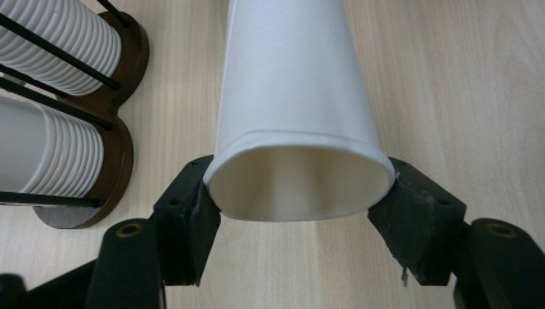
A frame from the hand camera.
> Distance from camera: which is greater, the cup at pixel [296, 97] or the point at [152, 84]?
the point at [152, 84]
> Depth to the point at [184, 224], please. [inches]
3 inches
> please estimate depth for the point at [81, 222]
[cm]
22 centimetres
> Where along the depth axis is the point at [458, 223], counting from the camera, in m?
0.06 metres
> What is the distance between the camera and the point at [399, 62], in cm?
19 centimetres
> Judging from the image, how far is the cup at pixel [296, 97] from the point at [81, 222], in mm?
232 millimetres
